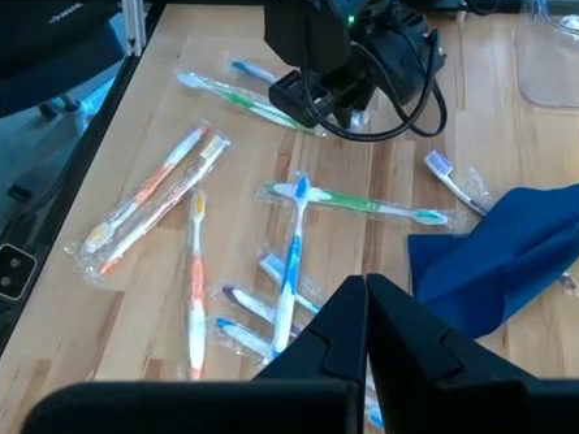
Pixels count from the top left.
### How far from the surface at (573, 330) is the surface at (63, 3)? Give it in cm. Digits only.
123.9

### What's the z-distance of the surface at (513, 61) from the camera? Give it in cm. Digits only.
48.4

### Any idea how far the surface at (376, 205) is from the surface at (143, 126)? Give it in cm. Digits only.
29.0

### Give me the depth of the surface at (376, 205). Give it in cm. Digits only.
41.6

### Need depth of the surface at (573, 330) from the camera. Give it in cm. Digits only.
33.6

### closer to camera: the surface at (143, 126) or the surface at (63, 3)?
surface at (143, 126)

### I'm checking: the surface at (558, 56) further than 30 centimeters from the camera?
Yep

